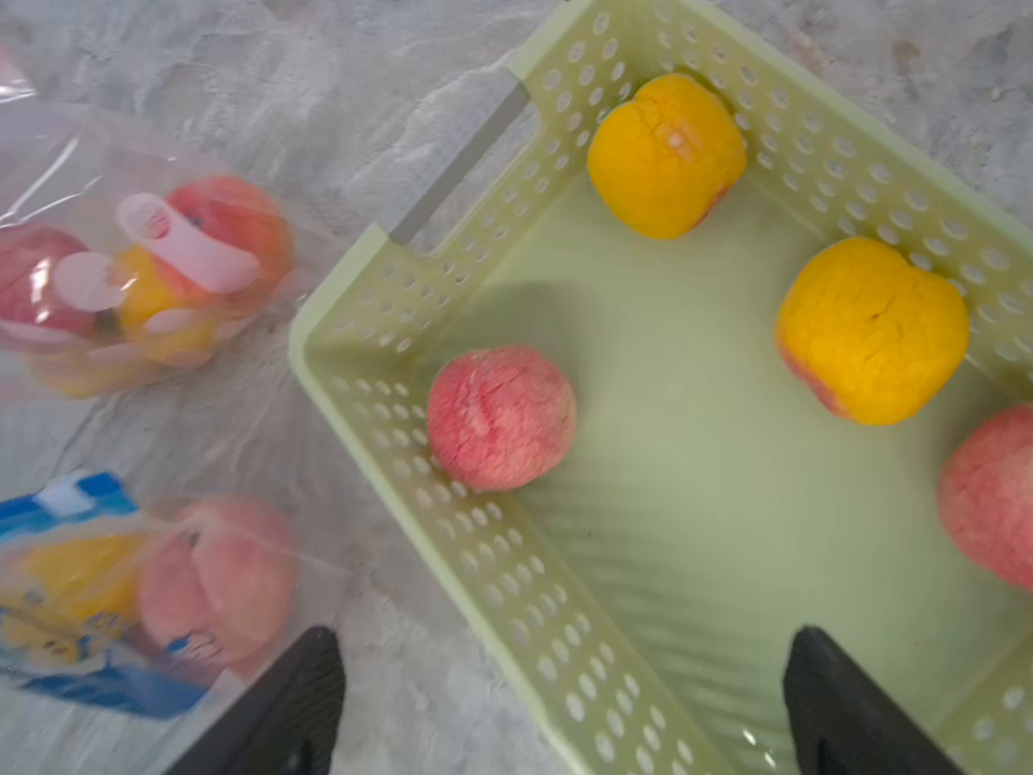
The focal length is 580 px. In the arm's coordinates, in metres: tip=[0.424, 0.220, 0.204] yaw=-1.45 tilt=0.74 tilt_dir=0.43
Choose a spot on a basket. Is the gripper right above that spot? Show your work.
Basket: at (730, 517)
Spot straight below the gripper: (679, 543)
Error right in the picture ≈ 0.024 m
Error up in the picture ≈ 0.011 m
Picture right, in the arm's axes = (cos(yaw), sin(yaw)) = (cos(-1.45), sin(-1.45)) = (0.121, -0.993)
Picture up, in the arm's axes = (-sin(yaw), cos(yaw)) = (0.993, 0.121)
Move = error right × picture right + error up × picture up = 0.024 × (0.121, -0.993) + 0.011 × (0.993, 0.121) = (0.014, -0.023) m
New position = tip + move = (0.424, 0.220) + (0.014, -0.023) = (0.438, 0.197) m
Length of the move = √(0.014² + (-0.023)²) = 0.027 m
Lined up (within 0.02 m)? 0.027 ≥ 0.02, so no
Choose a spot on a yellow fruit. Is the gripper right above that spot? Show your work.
Yellow fruit: at (666, 155)
Spot straight below the gripper: (679, 543)
Error right in the picture ≈ 0.005 m (measured parallel to the ground, though from here the point appears left of the landing spot)
Error up in the picture ≈ 0.151 m
Picture right, in the arm's axes = (cos(yaw), sin(yaw)) = (cos(-1.45), sin(-1.45)) = (0.121, -0.993)
Picture up, in the arm's axes = (-sin(yaw), cos(yaw)) = (0.993, 0.121)
Move = error right × picture right + error up × picture up = 0.005 × (0.121, -0.993) + 0.151 × (0.993, 0.121) = (0.151, 0.013) m
New position = tip + move = (0.424, 0.220) + (0.151, 0.013) = (0.575, 0.233) m
Length of the move = √(0.151² + 0.013²) = 0.152 m
Lined up (within 0.02 m)? 0.152 ≥ 0.02, so no
